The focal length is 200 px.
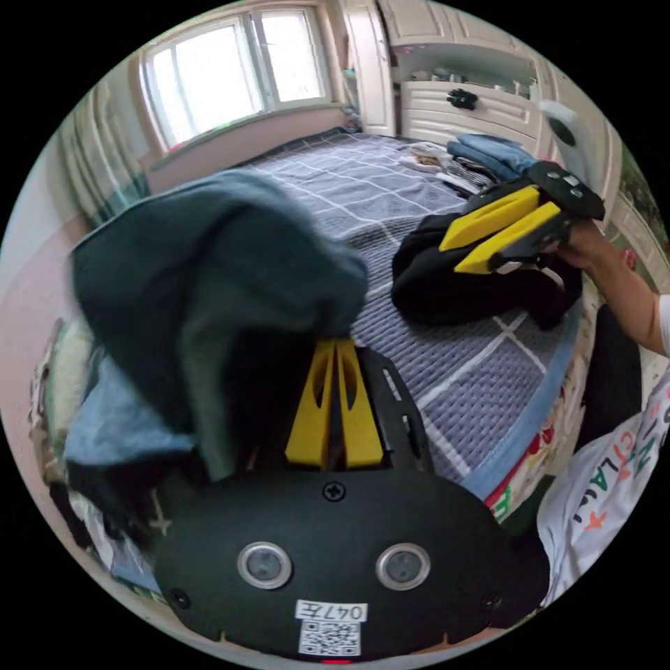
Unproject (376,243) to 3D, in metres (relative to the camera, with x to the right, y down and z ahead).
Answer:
(0.072, -0.184, 0.348)

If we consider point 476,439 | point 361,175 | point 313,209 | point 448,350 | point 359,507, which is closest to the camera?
point 359,507

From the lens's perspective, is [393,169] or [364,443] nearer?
[364,443]

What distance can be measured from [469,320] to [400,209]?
1.186 ft

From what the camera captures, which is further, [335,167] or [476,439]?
[335,167]

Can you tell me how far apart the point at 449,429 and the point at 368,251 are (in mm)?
308

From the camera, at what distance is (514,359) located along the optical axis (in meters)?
0.20

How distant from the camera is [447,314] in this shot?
0.769 ft

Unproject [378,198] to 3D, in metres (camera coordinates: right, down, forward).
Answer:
(0.113, -0.401, 0.468)

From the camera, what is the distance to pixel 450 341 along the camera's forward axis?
22.8 cm

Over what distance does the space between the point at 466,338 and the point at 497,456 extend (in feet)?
0.49

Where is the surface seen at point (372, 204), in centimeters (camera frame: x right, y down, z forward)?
(8.9, -36.0, 44.8)

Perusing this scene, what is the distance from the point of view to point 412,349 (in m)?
0.23

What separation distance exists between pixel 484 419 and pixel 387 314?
0.588 feet

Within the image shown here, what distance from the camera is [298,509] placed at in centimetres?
4.1

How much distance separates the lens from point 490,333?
0.23 meters

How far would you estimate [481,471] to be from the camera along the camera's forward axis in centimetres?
14.4

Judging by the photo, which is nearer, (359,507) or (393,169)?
(359,507)

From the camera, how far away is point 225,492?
0.139 feet

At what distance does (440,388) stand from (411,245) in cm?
19.5

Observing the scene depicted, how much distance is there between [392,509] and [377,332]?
0.709ft

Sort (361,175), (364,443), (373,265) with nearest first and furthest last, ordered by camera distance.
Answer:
(364,443), (373,265), (361,175)

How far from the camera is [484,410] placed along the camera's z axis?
17.8 cm
